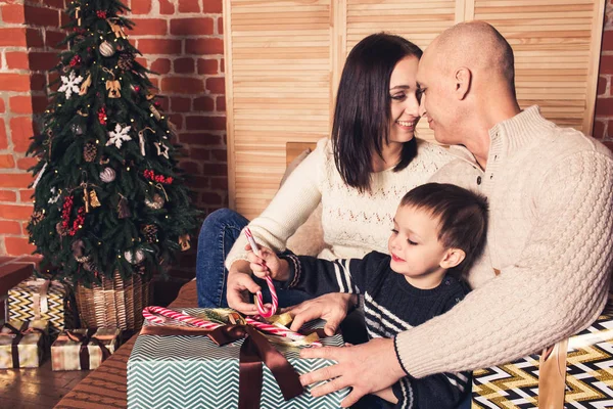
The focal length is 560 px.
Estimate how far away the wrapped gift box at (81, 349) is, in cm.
246.5
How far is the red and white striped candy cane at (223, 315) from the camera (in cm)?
124.9
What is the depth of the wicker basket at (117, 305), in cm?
265.8
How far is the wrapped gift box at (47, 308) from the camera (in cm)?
262.1
